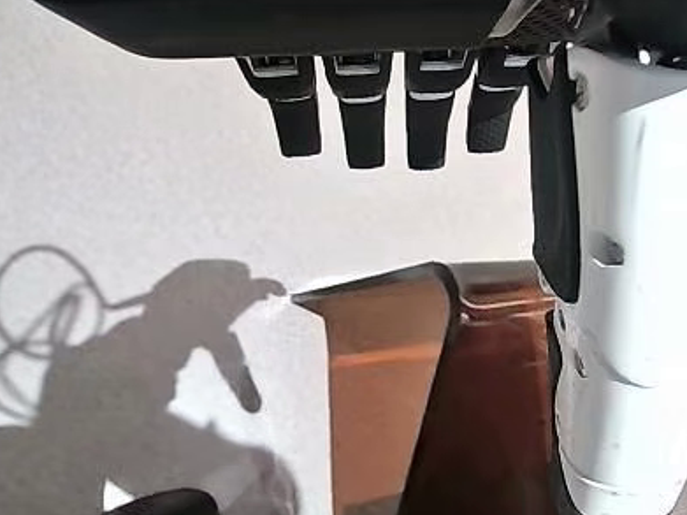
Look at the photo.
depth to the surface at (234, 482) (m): 0.576
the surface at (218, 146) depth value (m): 0.666
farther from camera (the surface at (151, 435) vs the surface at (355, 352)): surface at (355, 352)
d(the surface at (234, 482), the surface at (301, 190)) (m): 0.320
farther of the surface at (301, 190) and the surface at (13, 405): surface at (301, 190)
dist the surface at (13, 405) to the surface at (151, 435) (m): 0.120
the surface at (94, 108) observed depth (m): 0.632
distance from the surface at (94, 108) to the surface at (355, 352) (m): 0.397
